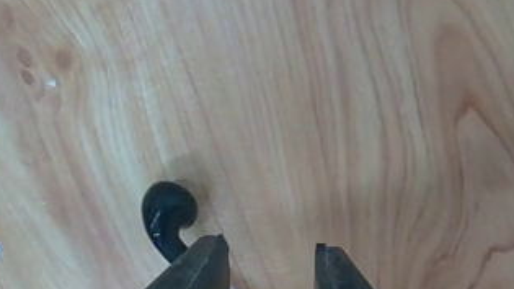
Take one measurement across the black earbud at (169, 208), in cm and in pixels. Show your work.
Real size ≈ 1.8 cm
Edge pixels: (157, 248), (177, 184)
Size in the image = √((177 − 157)² + (248 − 184)²) = 67 px
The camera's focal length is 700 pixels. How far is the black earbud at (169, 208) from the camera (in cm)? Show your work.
Depth = focal length × real size / size in the image = 700 × 1.8 / 67 = 18.8 cm
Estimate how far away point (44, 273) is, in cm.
20.1
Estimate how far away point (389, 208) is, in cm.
19.3
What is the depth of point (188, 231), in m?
0.197
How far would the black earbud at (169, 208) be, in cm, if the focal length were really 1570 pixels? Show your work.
Depth = focal length × real size / size in the image = 1570 × 1.8 / 67 = 42.2 cm
